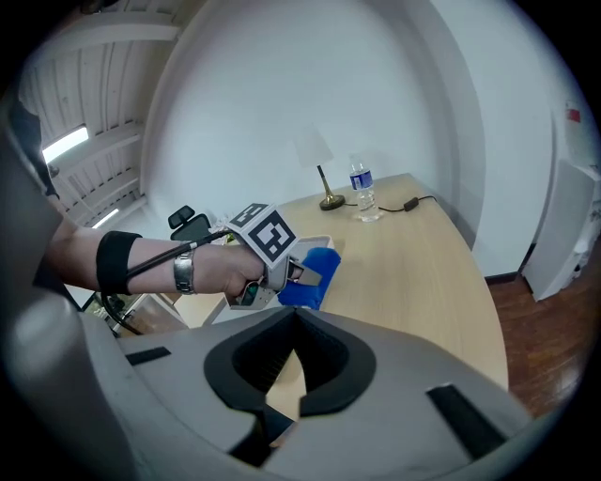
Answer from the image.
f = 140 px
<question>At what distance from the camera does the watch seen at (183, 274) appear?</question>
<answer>approx. 14.9 centimeters</answer>
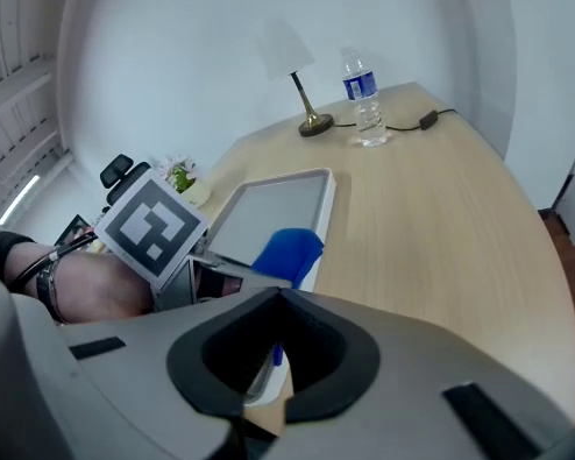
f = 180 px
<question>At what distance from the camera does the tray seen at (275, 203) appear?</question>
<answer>approx. 36.3 centimeters</answer>
